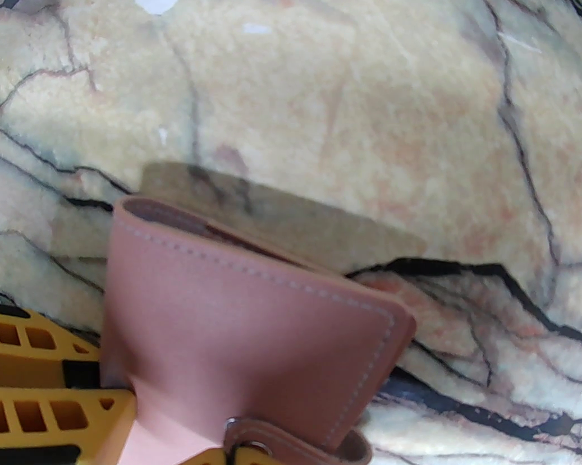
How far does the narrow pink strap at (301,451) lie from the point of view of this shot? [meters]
Somewhere near 0.085m.
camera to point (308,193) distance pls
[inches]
The camera is 3.4in from point (308,193).
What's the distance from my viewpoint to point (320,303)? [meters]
Approximately 0.076m.
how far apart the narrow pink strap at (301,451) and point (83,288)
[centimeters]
They're about 8.5cm apart.
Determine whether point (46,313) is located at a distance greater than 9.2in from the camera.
no
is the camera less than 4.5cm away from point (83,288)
no
